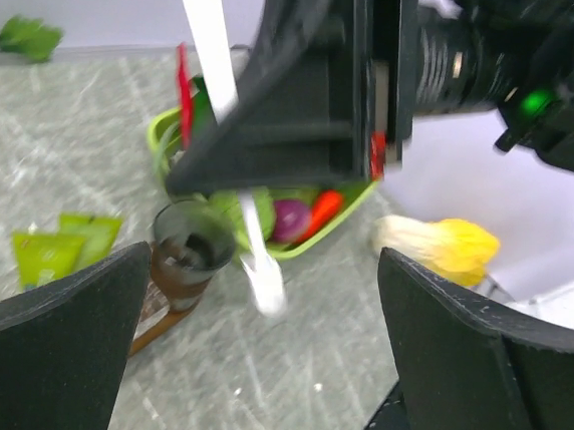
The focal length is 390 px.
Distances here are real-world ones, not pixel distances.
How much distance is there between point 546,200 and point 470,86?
59.5cm

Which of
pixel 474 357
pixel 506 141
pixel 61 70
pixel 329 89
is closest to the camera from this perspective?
pixel 474 357

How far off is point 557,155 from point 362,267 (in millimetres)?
450

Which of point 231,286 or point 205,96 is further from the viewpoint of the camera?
point 205,96

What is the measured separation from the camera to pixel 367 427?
488mm

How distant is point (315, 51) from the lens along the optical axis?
163mm

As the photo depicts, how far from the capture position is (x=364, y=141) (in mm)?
168

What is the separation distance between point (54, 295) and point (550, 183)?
2.519 ft

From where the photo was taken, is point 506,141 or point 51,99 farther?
point 51,99

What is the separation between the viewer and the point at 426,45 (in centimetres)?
17.9

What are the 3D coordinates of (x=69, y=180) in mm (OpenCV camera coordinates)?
(-285, -45, 504)

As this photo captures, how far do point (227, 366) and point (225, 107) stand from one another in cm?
37.1

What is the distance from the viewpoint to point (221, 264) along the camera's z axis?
1.199 ft

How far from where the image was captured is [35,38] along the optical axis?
56.7cm

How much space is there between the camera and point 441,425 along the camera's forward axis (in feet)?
0.30

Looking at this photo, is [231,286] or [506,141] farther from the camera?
[231,286]

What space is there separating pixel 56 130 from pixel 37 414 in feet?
1.83

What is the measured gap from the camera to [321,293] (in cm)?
58.2

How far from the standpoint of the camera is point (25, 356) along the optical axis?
77mm

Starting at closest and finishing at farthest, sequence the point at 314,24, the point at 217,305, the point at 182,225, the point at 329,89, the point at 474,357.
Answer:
the point at 474,357 < the point at 314,24 < the point at 329,89 < the point at 182,225 < the point at 217,305

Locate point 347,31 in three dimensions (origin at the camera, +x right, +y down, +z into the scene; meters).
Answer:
(0.025, -0.075, 0.158)

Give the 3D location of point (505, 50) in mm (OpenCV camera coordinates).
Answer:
(117, -88, 209)
